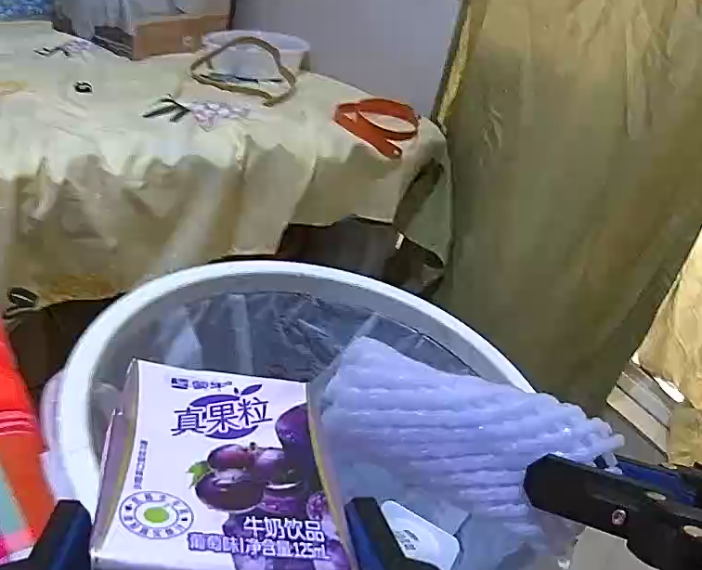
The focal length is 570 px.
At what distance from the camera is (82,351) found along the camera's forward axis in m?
0.225

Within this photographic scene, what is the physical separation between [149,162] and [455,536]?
21.41 inches

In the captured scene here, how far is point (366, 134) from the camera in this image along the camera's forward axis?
0.933 m

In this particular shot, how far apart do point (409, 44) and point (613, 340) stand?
2.243 feet

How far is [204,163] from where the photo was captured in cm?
70.5

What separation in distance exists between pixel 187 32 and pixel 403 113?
0.592m

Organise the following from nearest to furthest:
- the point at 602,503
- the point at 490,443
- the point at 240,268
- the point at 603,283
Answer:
1. the point at 602,503
2. the point at 490,443
3. the point at 240,268
4. the point at 603,283

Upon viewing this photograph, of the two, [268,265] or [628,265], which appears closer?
[268,265]

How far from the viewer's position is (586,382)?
1.009 m

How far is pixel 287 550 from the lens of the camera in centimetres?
9.8

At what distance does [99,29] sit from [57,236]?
851mm

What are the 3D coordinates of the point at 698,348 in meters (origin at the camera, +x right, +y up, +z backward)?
(0.689, -0.092, -0.966)

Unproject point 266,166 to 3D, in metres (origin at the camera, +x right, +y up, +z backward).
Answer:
(-0.113, 0.166, -0.785)

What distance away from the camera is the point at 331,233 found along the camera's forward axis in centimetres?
112.4

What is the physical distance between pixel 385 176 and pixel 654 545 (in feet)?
2.845

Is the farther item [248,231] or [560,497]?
[248,231]

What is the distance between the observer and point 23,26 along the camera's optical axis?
3.938 ft

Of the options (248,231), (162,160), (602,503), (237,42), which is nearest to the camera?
(602,503)

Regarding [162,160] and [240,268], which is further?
[162,160]

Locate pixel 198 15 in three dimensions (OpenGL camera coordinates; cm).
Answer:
(-32.7, 65.9, -123.7)

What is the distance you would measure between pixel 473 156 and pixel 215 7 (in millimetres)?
725

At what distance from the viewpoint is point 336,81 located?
1196 mm

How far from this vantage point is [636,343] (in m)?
0.955
